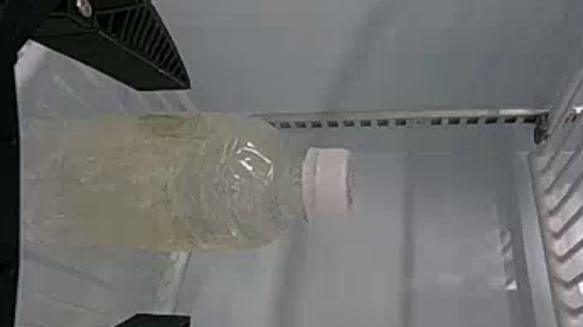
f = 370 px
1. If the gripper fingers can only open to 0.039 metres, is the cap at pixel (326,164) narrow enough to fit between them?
Yes
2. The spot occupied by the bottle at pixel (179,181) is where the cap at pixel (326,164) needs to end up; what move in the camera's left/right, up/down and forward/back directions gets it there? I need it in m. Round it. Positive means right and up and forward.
-0.05, -0.01, -0.01
